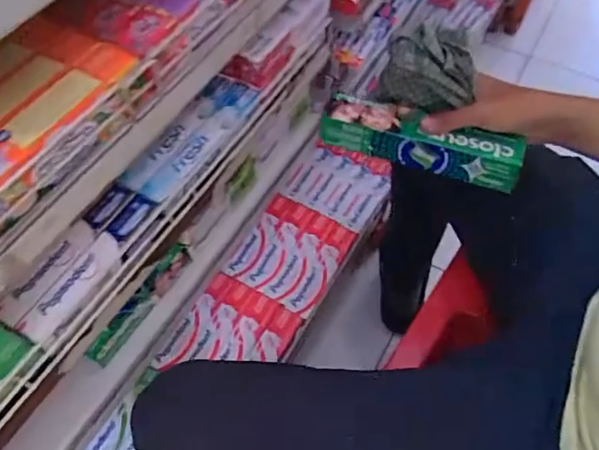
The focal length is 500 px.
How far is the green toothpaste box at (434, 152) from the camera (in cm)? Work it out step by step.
Edge pixels: (322, 114), (522, 166)
Actual span ~ 21.0 cm
Span in the image = sqrt((522 - 322)**2 + (166 - 114)**2) = 207 px
Depth = focal length * actual span / span in the image = 500 * 21.0 / 207 = 50.7 cm
